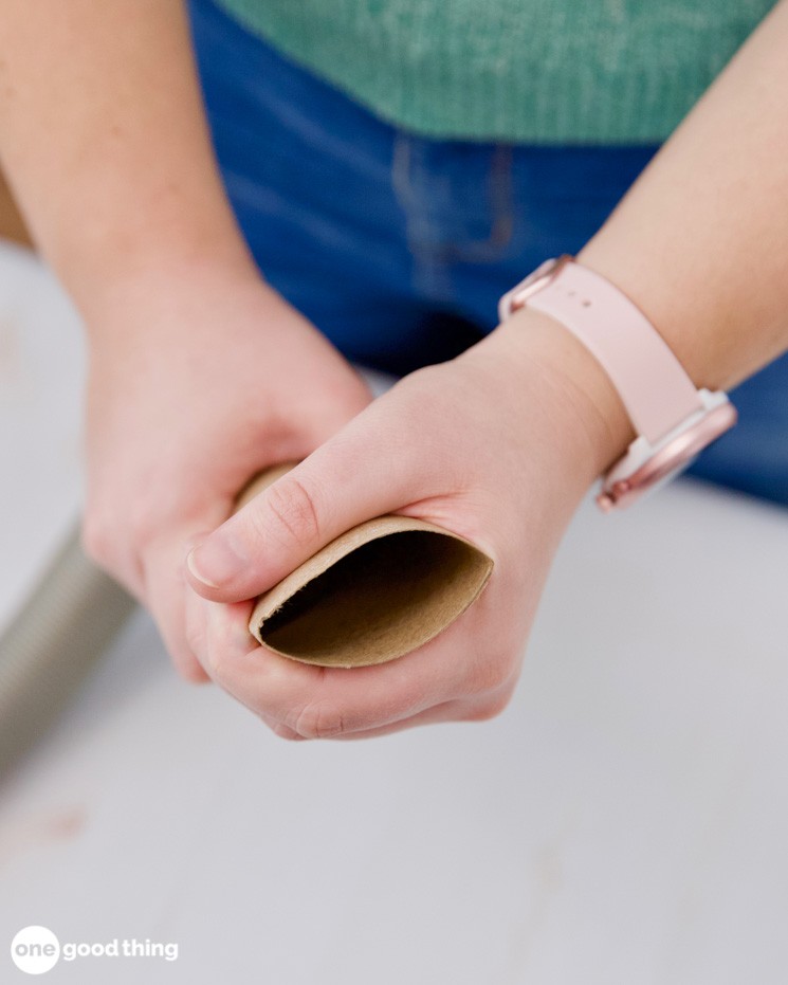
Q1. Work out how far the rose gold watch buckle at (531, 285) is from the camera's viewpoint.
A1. Roughly 0.389 meters.

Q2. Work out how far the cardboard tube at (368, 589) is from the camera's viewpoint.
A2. Roughly 0.342 meters.

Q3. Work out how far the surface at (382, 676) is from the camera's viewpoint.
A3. Roughly 0.335 meters.

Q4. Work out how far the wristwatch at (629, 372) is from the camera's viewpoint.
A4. Roughly 0.369 meters.

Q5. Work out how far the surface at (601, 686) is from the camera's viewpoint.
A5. Roughly 0.464 meters.

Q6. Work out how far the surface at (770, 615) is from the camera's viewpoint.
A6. Roughly 0.478 meters.

